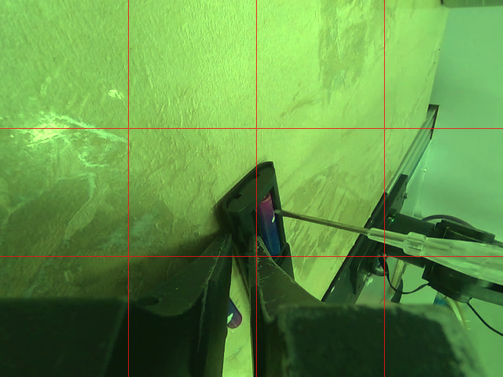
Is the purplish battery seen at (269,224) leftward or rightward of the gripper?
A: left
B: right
B: right
